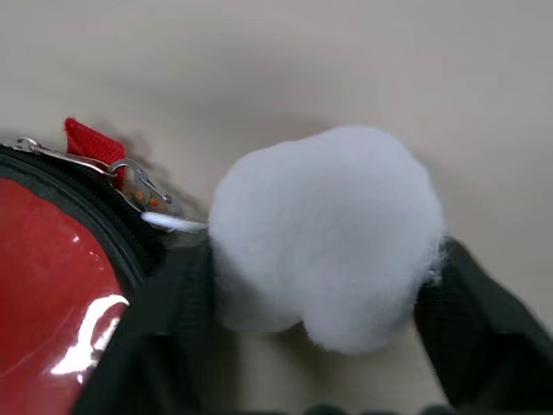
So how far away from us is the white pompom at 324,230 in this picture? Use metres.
I'd say 0.076 metres.

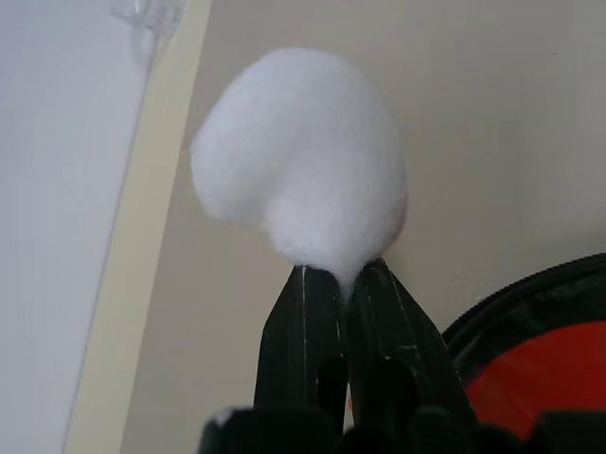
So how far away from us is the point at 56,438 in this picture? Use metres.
I'd say 0.487 metres.

